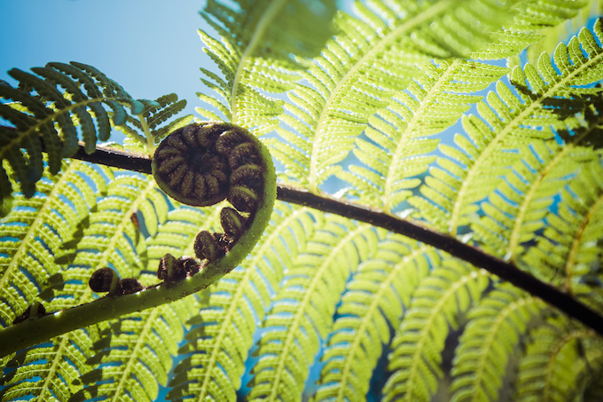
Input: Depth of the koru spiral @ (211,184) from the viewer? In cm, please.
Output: 15.5 centimeters
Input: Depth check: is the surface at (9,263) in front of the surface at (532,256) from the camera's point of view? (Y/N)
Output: Y
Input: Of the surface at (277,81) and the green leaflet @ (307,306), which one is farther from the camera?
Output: the green leaflet @ (307,306)
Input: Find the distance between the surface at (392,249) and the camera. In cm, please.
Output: 24.7 centimeters
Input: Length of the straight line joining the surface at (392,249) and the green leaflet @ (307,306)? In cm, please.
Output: 6.3 centimeters
